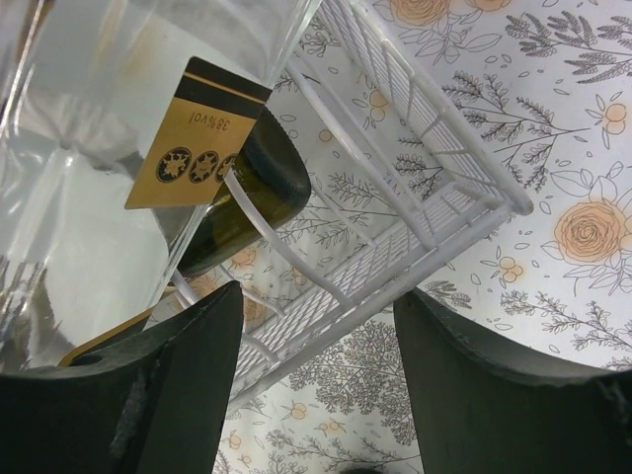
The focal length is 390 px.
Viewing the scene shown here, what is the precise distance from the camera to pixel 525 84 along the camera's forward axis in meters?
0.232

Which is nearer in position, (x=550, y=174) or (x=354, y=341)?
(x=550, y=174)

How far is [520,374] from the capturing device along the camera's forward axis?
0.199 ft

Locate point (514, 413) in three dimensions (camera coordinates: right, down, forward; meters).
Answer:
(0.029, 0.026, 0.057)

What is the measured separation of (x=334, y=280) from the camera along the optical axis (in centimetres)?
26.6

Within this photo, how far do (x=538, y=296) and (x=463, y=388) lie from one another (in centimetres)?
21.4

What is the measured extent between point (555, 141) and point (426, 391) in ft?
0.663

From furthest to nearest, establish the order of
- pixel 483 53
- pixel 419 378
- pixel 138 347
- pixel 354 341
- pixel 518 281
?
1. pixel 354 341
2. pixel 518 281
3. pixel 483 53
4. pixel 419 378
5. pixel 138 347

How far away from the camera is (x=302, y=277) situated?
0.938 ft

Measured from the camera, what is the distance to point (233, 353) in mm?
134

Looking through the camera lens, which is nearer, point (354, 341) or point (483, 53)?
point (483, 53)

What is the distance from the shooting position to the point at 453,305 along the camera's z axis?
0.881ft

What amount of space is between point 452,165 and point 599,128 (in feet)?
0.303

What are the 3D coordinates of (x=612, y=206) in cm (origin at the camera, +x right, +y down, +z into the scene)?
(18.1, -2.1, 23.6)

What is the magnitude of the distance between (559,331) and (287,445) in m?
0.227

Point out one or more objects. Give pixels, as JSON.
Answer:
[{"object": "dark bottle", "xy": [268, 178]}, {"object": "clear bottle", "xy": [90, 148]}]

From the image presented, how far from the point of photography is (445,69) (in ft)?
0.784

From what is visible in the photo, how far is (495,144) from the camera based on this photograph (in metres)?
0.241
